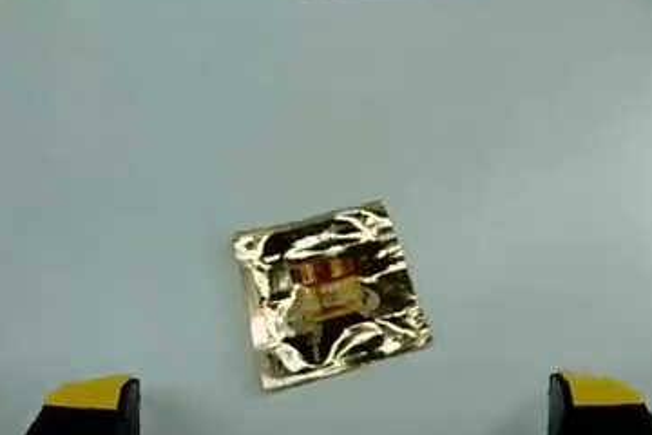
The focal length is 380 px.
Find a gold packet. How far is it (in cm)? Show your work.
Position in the image: (334, 301)
Endpoints: (250, 313), (408, 273)
Size in pixels = √((408 − 250)² + (313 − 273)²) = 163 px
Physical size ≈ 6.2 cm
Depth = focal length × physical size ÷ size in pixels = 380 × 6.2 ÷ 163 = 14.5 cm
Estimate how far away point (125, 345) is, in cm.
12.8
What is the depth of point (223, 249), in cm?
15.1
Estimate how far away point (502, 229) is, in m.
0.16
